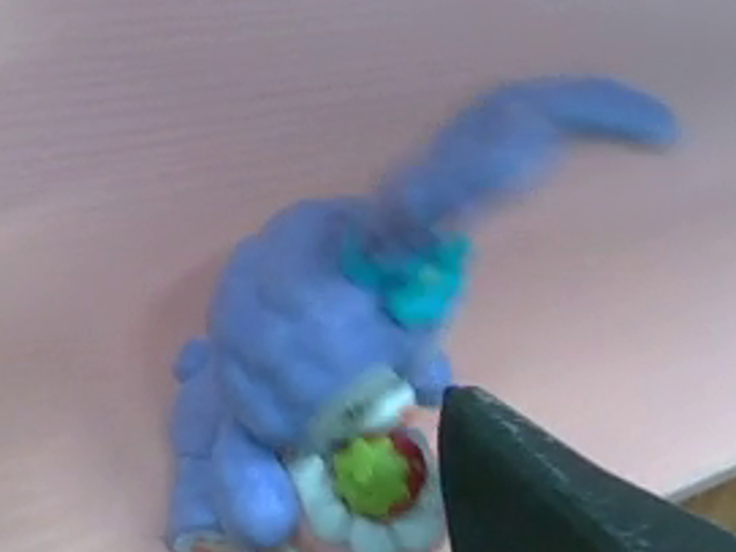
Question: Estimate how far from the lens pixel x=351, y=199 is. (in centimeters)
Answer: 21.5

Question: Estimate how far from the lens pixel x=468, y=224 is. (in centimeters)
Answer: 22.5

Question: Estimate how far from the lens pixel x=506, y=368 is. (in centimeters)
Answer: 20.6

Question: Estimate how far from the lens pixel x=683, y=395 is. (in centimeters)
Answer: 22.1

